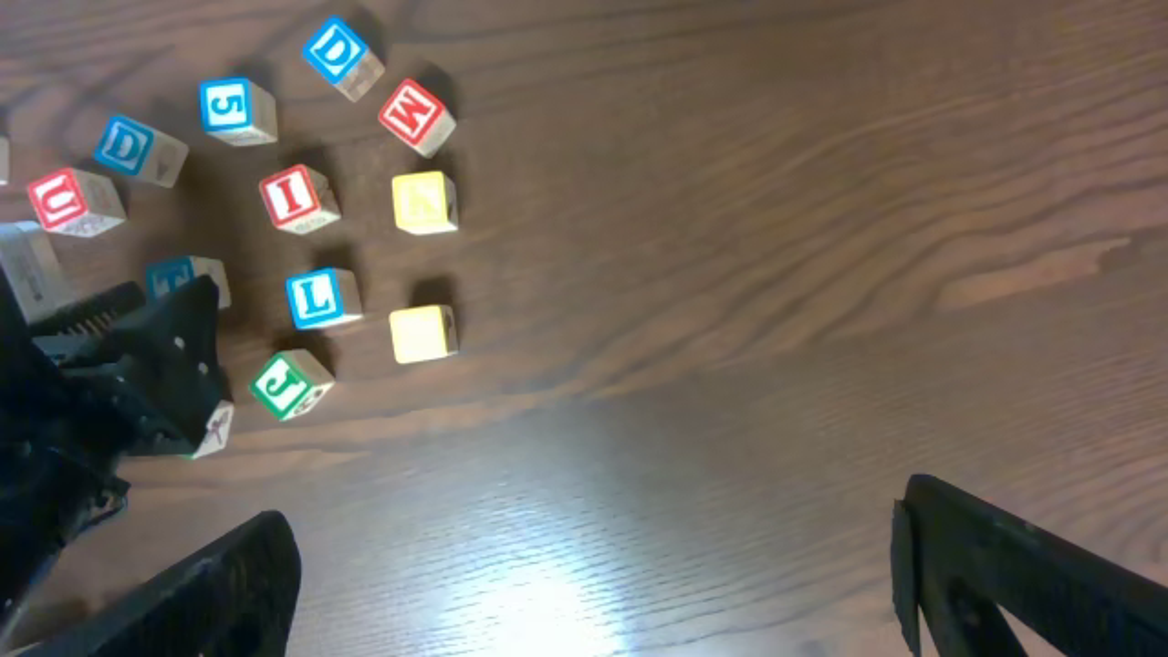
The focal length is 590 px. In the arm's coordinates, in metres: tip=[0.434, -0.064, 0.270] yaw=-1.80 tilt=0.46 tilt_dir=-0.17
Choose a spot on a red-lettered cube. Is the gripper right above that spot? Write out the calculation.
Red-lettered cube: at (79, 208)
Going straight down, the gripper lands at: (594, 395)
Gap right in the image ≈ -0.310 m
Gap up in the image ≈ 0.111 m
Image right, in the arm's axes = (cos(yaw), sin(yaw)) = (cos(-1.80), sin(-1.80)) = (-0.227, -0.974)
Image up, in the arm's axes = (-sin(yaw), cos(yaw)) = (0.974, -0.227)
Move = gap right × image right + gap up × image up = -0.310 × (-0.227, -0.974) + 0.111 × (0.974, -0.227) = (0.178, 0.277) m
Target = tip + move = (0.434, -0.064) + (0.178, 0.277) = (0.612, 0.213) m
Length of the move = √(0.178² + 0.277²) = 0.329 m
Lined up (within 0.02 m)? 0.329 ≥ 0.02, so no
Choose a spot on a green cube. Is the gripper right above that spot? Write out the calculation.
Green cube: at (294, 382)
Going straight down, the gripper lands at: (594, 395)
Gap right in the image ≈ -0.177 m
Gap up in the image ≈ 0.008 m
Image right, in the arm's axes = (cos(yaw), sin(yaw)) = (cos(-1.80), sin(-1.80)) = (-0.227, -0.974)
Image up, in the arm's axes = (-sin(yaw), cos(yaw)) = (0.974, -0.227)
Move = gap right × image right + gap up × image up = -0.177 × (-0.227, -0.974) + 0.008 × (0.974, -0.227) = (0.048, 0.171) m
Target = tip + move = (0.434, -0.064) + (0.048, 0.171) = (0.482, 0.107) m
Length of the move = √(0.048² + 0.171²) = 0.178 m
Lined up (within 0.02 m)? 0.178 ≥ 0.02, so no
